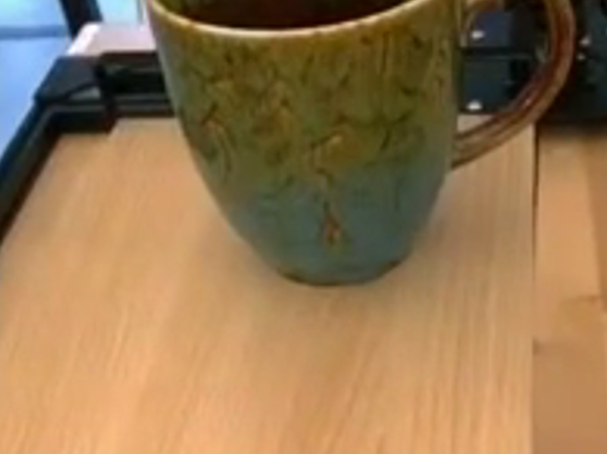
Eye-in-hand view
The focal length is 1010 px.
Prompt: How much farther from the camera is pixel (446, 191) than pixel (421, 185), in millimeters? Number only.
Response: 66

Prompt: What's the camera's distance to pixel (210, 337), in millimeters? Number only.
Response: 377

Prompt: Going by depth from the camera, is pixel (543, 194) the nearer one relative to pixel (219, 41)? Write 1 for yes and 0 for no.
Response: 0

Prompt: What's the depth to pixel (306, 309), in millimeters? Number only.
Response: 382

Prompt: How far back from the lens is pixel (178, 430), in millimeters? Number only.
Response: 342

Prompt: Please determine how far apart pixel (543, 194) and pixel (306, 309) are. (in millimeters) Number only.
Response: 329

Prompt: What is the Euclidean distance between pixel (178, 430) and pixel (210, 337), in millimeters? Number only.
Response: 45

